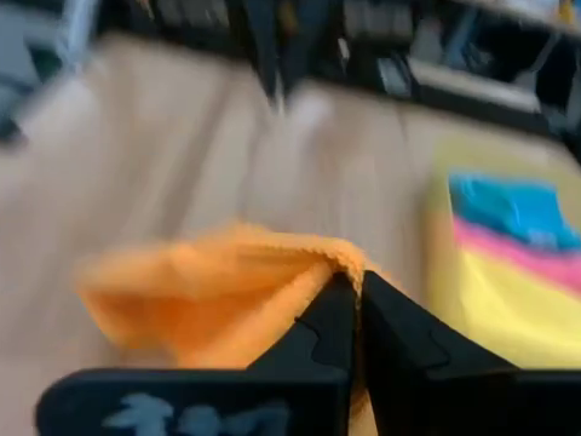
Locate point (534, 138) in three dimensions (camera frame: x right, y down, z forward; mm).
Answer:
(403, -131, 619)

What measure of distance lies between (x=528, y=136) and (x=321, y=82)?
0.353 metres

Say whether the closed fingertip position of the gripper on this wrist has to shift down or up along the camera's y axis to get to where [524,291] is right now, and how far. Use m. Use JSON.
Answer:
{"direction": "down", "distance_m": 0.041}

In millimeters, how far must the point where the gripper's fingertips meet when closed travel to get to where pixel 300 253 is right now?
17

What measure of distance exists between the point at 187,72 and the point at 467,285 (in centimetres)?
43.4

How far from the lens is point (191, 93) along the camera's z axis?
0.489 m

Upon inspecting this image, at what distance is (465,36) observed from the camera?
2280 millimetres

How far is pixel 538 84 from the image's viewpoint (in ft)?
7.856

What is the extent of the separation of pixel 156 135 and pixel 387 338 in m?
0.395

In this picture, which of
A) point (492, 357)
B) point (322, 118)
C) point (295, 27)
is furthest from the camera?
point (322, 118)

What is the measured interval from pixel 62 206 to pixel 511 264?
1.240 ft

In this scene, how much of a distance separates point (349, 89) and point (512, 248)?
349 millimetres

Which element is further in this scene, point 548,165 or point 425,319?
point 548,165

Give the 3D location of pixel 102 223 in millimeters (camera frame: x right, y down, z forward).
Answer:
(-151, 4, 323)

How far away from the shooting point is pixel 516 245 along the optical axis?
0.355m

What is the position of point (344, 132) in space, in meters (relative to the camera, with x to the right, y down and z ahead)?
(0.070, -0.110, 0.503)

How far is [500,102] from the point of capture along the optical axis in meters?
0.660

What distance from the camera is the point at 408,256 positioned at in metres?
0.368

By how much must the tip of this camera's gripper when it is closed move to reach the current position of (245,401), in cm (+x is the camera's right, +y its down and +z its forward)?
(-2.1, -0.3, -7.4)

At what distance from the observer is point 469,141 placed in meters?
0.563

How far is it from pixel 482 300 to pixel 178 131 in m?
0.340

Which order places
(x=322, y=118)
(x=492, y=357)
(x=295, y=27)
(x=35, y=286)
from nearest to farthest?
(x=492, y=357) < (x=295, y=27) < (x=35, y=286) < (x=322, y=118)

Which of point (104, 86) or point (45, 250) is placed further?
point (104, 86)

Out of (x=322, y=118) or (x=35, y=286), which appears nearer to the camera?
(x=35, y=286)

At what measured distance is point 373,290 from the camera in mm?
88

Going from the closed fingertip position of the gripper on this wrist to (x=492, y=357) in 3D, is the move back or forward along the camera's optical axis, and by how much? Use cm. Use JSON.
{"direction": "back", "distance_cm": 4.9}

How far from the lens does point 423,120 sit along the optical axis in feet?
1.897
